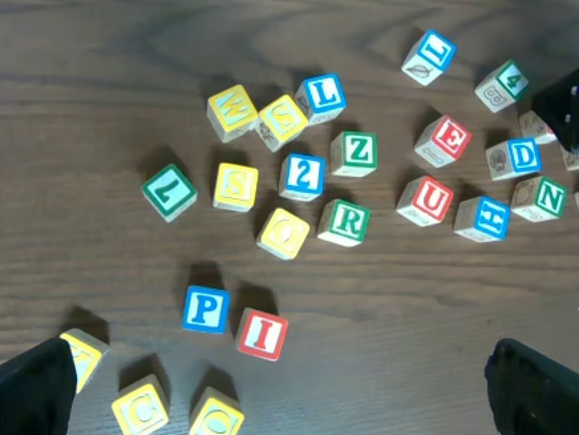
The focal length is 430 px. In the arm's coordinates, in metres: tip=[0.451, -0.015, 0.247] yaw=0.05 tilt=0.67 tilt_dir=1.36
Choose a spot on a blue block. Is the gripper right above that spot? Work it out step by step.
Blue block: at (207, 299)
Spot straight below the gripper: (210, 316)
Error right in the image ≈ -0.002 m
Error up in the image ≈ 0.011 m
Image right, in the arm's axes = (cos(yaw), sin(yaw)) = (cos(0.05), sin(0.05)) = (0.999, 0.050)
Image up, in the arm's axes = (-sin(yaw), cos(yaw)) = (-0.050, 0.999)
Move = error right · image right + error up · image up = -0.002 · (0.999, 0.050) + 0.011 · (-0.050, 0.999) = (-0.003, 0.011) m
Target = tip + move = (0.451, -0.015) + (-0.003, 0.011) = (0.448, -0.004) m
Length of the move = √((-0.003)² + 0.011²) = 0.011 m
Lined up (within 0.02 m)? 0.011 < 0.02, so yes
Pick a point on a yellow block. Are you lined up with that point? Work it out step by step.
Yellow block: at (138, 409)
Spot straight below the gripper: (210, 316)
Error right in the image ≈ -0.046 m
Error up in the image ≈ -0.062 m
Image right, in the arm's axes = (cos(yaw), sin(yaw)) = (cos(0.05), sin(0.05)) = (0.999, 0.050)
Image up, in the arm's axes = (-sin(yaw), cos(yaw)) = (-0.050, 0.999)
Move = error right · image right + error up · image up = -0.046 · (0.999, 0.050) + (-0.062) · (-0.050, 0.999) = (-0.043, -0.064) m
Target = tip + move = (0.451, -0.015) + (-0.043, -0.064) = (0.408, -0.079) m
Length of the move = √((-0.043)² + (-0.064)²) = 0.077 m
Lined up (within 0.02 m)? 0.077 ≥ 0.02, so no
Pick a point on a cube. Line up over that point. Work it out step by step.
Cube: at (428, 59)
Spot straight below the gripper: (210, 316)
Error right in the image ≈ 0.180 m
Error up in the image ≈ 0.221 m
Image right, in the arm's axes = (cos(yaw), sin(yaw)) = (cos(0.05), sin(0.05)) = (0.999, 0.050)
Image up, in the arm's axes = (-sin(yaw), cos(yaw)) = (-0.050, 0.999)
Move = error right · image right + error up · image up = 0.180 · (0.999, 0.050) + 0.221 · (-0.050, 0.999) = (0.169, 0.230) m
Target = tip + move = (0.451, -0.015) + (0.169, 0.230) = (0.620, 0.215) m
Length of the move = √(0.169² + 0.230²) = 0.285 m
Lined up to begin with (within 0.02 m)? 0.285 ≥ 0.02, so no
